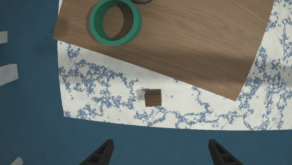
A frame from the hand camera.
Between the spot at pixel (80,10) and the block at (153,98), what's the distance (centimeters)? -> 24.9 cm.
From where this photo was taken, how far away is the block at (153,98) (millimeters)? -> 325 mm.
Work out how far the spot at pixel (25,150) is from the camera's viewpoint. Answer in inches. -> 62.9 in.
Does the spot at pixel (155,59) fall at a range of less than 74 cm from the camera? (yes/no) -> Yes.
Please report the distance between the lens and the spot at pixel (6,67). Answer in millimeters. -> 1158 mm.
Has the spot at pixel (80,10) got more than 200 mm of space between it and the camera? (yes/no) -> Yes.
